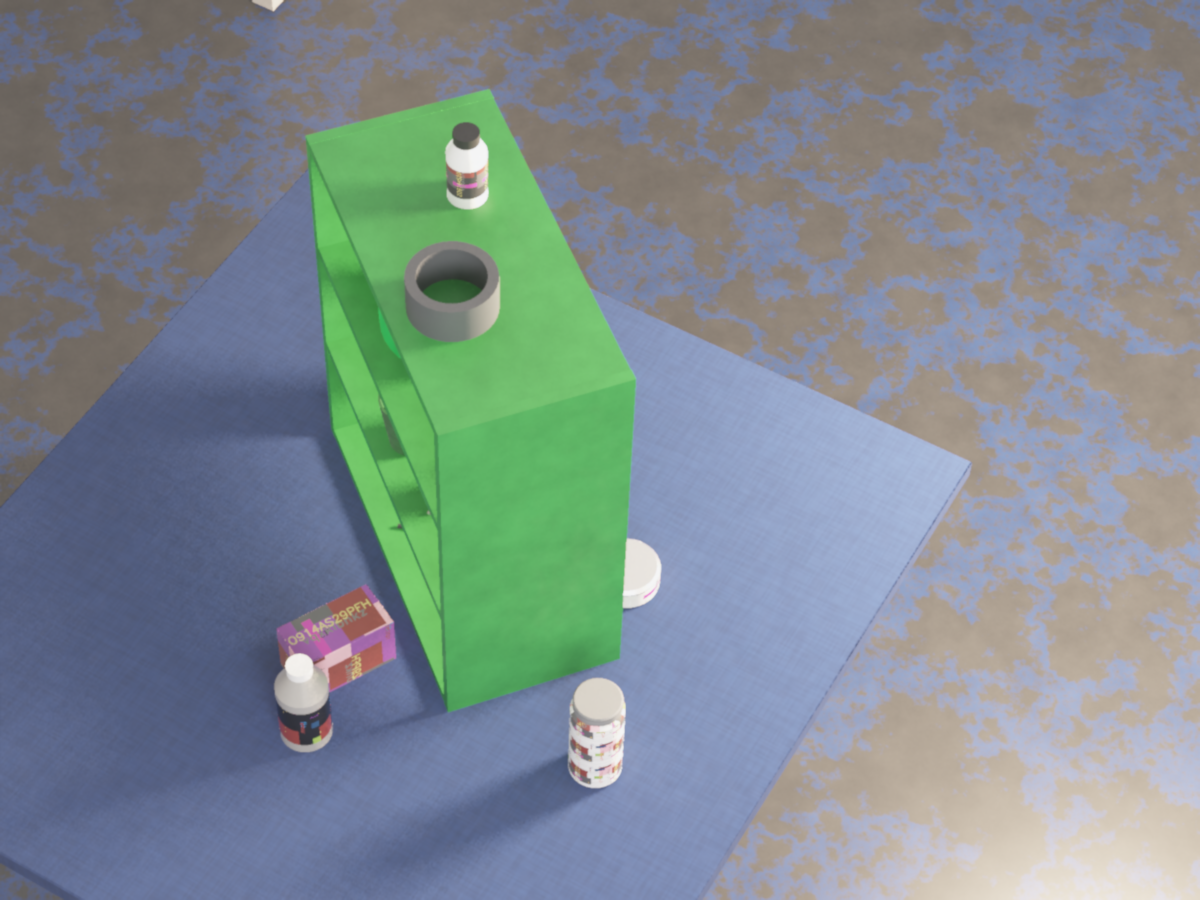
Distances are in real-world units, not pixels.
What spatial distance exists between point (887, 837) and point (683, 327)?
0.99 m

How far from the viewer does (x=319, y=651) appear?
121.38 inches

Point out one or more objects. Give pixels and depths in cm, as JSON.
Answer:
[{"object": "box", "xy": [342, 637], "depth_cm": 309.6}]

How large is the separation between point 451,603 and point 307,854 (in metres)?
0.34

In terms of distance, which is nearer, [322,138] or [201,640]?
[322,138]

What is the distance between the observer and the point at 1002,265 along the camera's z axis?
4.48 meters

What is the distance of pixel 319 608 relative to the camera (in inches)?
122.83

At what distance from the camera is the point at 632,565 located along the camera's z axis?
3223mm

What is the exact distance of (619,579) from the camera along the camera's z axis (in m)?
3.05

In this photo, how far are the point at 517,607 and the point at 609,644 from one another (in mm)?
180

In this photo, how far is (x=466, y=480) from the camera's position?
2.79 m

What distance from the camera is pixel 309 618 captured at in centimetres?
311.1

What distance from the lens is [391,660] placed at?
3.17 m

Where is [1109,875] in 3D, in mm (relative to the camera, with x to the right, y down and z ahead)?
(725, 605, 3769)

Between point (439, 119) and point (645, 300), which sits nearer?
point (439, 119)

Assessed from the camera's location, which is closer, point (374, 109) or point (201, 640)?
point (201, 640)

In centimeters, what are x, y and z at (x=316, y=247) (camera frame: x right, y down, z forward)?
(-33.2, -23.7, 310.3)

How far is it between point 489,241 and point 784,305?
5.226 ft
